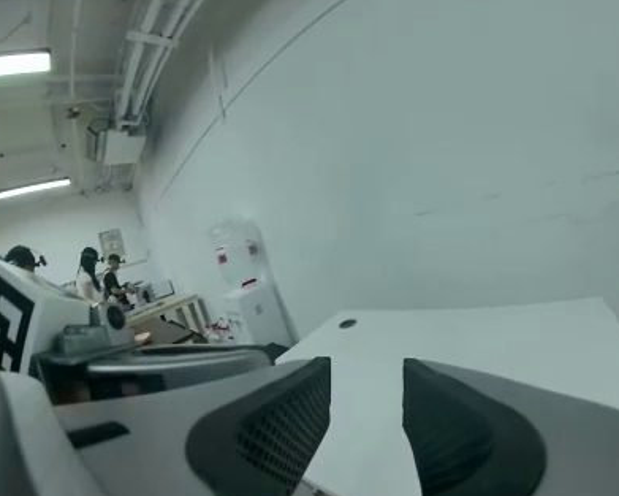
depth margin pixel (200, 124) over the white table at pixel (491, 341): 1.6 m.
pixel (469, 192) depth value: 0.7 m.
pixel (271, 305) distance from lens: 1.7 m.
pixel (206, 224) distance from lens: 2.3 m.
